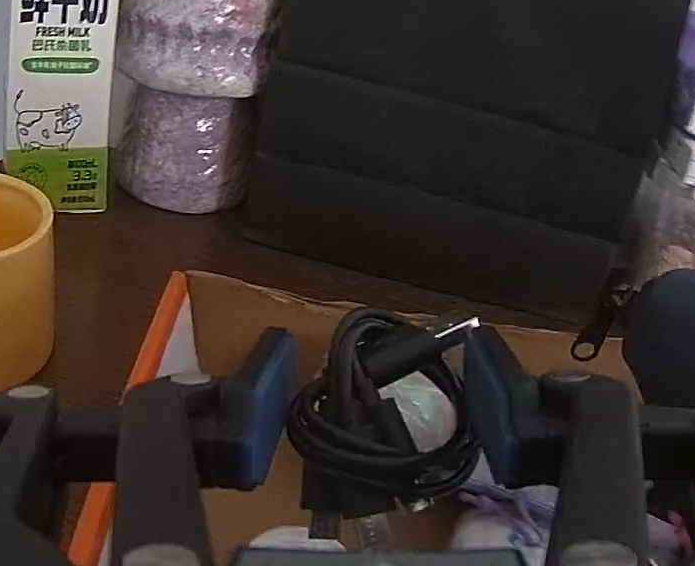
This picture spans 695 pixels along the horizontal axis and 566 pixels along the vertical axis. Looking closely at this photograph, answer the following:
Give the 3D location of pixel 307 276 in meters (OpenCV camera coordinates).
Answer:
(-0.027, -0.004, 0.500)

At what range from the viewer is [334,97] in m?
0.474

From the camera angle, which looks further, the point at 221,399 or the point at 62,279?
the point at 62,279

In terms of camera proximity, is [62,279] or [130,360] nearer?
[130,360]

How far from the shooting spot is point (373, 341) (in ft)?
0.525

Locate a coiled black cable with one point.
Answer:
(377, 415)

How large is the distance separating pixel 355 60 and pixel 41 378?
27.3cm

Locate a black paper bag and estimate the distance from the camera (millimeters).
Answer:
[487,35], 439 millimeters

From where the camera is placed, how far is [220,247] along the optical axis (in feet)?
1.661

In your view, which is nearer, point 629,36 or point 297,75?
point 629,36

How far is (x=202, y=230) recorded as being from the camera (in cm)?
51.8

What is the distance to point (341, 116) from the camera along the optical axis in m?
0.478

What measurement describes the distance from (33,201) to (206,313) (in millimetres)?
104

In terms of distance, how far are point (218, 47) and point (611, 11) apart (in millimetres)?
253

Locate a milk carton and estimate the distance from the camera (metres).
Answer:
(65, 35), 0.429 metres

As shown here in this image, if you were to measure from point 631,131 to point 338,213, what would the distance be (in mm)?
202

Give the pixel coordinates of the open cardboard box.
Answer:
(228, 315)

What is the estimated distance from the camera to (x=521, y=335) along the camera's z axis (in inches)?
13.50

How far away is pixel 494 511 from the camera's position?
267 millimetres

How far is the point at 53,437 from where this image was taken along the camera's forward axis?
0.092 meters

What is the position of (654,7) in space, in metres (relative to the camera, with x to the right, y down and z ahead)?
(0.187, -0.162, 0.402)
